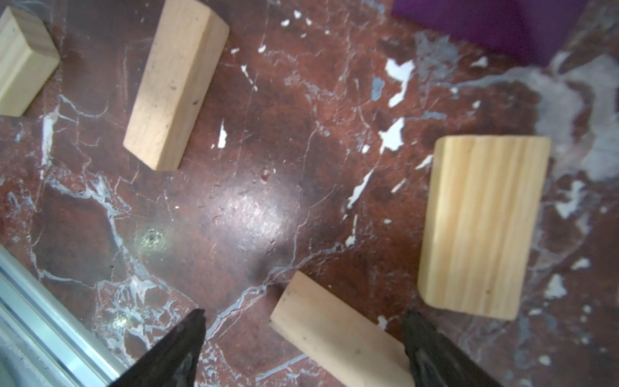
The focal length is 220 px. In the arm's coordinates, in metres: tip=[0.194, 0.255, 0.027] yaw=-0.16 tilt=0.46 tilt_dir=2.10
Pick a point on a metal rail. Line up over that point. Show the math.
Metal rail: pixel (50, 334)
Going straight down, the gripper lands at: (302, 311)
Gap right in the picture ≈ -0.226 m
Gap up in the picture ≈ -0.069 m
Picture right, in the arm's axes = (cos(yaw), sin(yaw)) = (cos(-0.16), sin(-0.16)) = (0.987, -0.159)
Picture up, in the arm's axes = (-sin(yaw), cos(yaw)) = (0.159, 0.987)
Move = gap right * picture right + gap up * picture up = -0.226 * (0.987, -0.159) + (-0.069) * (0.159, 0.987) = (-0.234, -0.032) m
Target = tip + move = (0.194, 0.255) + (-0.234, -0.032) = (-0.040, 0.223) m
Distance to move = sqrt((-0.234)^2 + (-0.032)^2) = 0.236 m
Lined up before moving (within 0.02 m)? 0.236 >= 0.02, so no
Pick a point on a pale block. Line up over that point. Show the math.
Pale block: pixel (334, 331)
Going straight down, the gripper lands at: (302, 311)
Gap right in the picture ≈ 0.014 m
Gap up in the picture ≈ -0.008 m
Picture right, in the arm's axes = (cos(yaw), sin(yaw)) = (cos(-0.16), sin(-0.16)) = (0.987, -0.159)
Picture up, in the arm's axes = (-sin(yaw), cos(yaw)) = (0.159, 0.987)
Move = gap right * picture right + gap up * picture up = 0.014 * (0.987, -0.159) + (-0.008) * (0.159, 0.987) = (0.013, -0.010) m
Target = tip + move = (0.194, 0.255) + (0.013, -0.010) = (0.207, 0.245) m
Distance to move = sqrt(0.013^2 + (-0.010)^2) = 0.016 m
Lined up before moving (within 0.02 m)? 0.016 < 0.02, so yes
